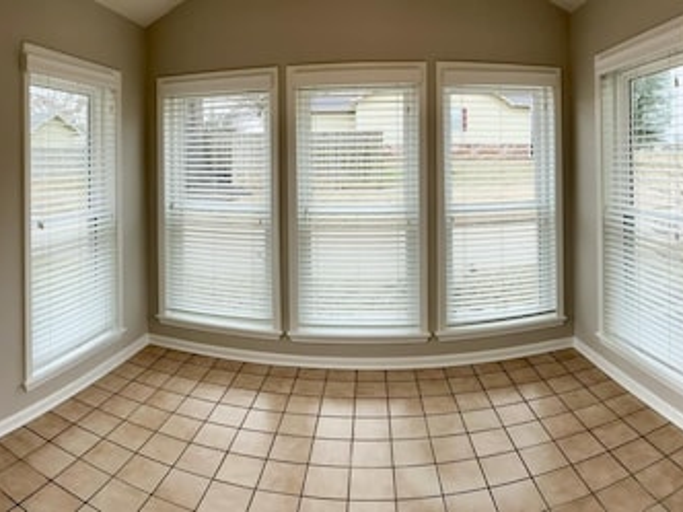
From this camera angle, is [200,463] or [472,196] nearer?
[200,463]

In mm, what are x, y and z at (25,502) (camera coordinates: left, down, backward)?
(1242, 969, -2269)

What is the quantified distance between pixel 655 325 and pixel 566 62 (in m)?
1.72

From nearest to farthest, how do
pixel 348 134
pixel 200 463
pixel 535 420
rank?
pixel 200 463
pixel 535 420
pixel 348 134

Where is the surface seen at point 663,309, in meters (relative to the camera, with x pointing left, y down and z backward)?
(-1.61, 0.27, -3.09)

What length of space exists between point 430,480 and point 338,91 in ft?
7.42

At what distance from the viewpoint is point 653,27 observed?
118 inches

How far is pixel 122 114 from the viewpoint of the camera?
3.62 meters

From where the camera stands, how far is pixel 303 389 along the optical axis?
3.48 metres

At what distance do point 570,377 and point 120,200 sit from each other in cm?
295

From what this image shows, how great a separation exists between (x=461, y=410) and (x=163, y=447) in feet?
5.05

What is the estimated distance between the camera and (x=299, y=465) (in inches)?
102

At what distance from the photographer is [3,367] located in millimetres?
2799

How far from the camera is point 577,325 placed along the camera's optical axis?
407cm

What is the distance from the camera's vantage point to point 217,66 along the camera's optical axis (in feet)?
12.2

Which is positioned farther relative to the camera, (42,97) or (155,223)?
(155,223)

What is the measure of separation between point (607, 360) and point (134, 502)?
2.79 m

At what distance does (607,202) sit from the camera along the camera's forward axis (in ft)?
11.6

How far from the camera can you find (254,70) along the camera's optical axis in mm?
3645

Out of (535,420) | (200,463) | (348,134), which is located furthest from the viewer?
(348,134)

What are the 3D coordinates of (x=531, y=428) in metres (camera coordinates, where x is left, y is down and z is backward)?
(-0.92, 0.84, -2.96)

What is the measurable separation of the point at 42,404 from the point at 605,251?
10.8 feet

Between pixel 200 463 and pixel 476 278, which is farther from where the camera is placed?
pixel 476 278
